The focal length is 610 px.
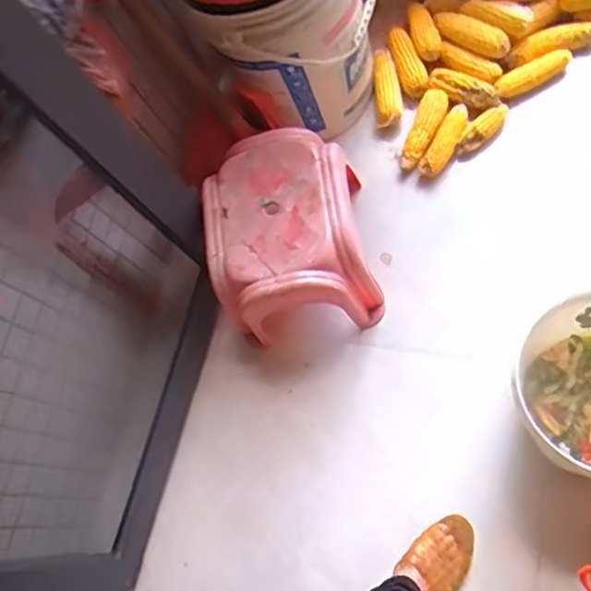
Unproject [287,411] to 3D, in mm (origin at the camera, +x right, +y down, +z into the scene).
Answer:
(-15, 224, 1181)

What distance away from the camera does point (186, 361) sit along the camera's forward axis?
3.953 ft

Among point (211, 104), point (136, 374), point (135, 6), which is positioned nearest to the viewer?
point (135, 6)

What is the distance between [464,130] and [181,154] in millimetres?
662

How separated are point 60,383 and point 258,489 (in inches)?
16.05

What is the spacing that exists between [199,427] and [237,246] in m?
0.372

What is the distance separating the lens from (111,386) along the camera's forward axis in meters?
1.173

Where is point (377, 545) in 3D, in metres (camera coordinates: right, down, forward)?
(0.139, 0.426, 1.039)

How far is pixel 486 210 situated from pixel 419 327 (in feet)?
0.890

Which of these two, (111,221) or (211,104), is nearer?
(111,221)

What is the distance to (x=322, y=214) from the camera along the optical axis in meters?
1.023

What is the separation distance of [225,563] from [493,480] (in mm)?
495

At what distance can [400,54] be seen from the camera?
132.0cm

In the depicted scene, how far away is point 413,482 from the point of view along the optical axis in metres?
1.062

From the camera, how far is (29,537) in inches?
38.39

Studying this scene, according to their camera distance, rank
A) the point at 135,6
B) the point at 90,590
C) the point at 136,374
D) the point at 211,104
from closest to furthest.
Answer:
the point at 90,590
the point at 135,6
the point at 136,374
the point at 211,104

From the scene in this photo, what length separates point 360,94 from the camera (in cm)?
128.8

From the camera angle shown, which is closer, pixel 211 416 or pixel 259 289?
pixel 259 289

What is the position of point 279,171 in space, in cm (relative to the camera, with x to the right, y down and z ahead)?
(-2.9, -22.0, 107.9)

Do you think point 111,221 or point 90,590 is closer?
point 90,590

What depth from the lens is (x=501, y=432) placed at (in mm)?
1021

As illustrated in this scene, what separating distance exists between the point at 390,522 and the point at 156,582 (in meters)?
0.438

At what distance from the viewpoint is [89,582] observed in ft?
3.198
